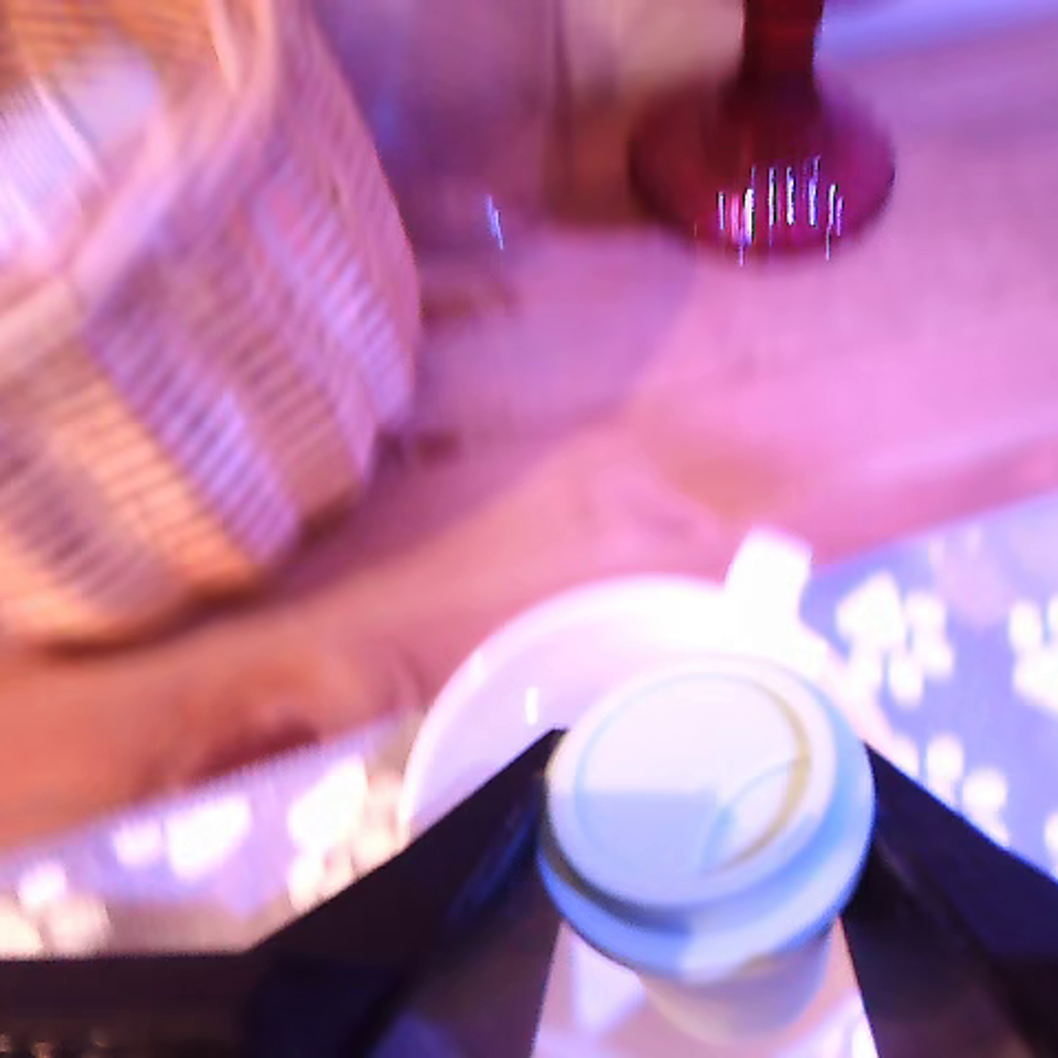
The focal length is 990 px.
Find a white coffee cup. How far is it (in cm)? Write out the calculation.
Location: (713, 803)
Opposite edges: (548, 782), (851, 891)
Apparent size = √((851 − 548)² + (891 − 782)²) = 322 px
Actual size ≈ 3.3 cm
Depth = focal length × actual size / apparent size = 990 × 3.3 / 322 = 10.1 cm
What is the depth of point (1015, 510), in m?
0.280
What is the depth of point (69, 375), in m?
0.169
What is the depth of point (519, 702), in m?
0.183
